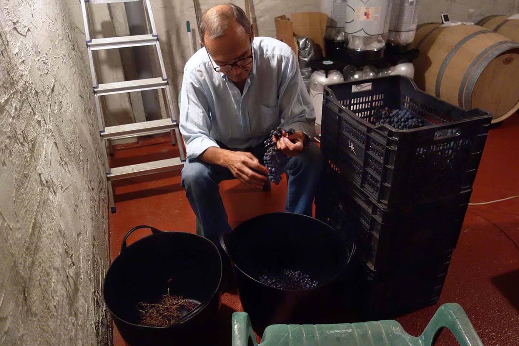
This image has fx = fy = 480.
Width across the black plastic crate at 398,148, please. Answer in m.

That'd be about 0.53 meters.

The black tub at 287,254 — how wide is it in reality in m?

The black tub at 287,254: about 0.46 meters.

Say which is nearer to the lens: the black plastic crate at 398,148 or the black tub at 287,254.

The black plastic crate, by the look of it.

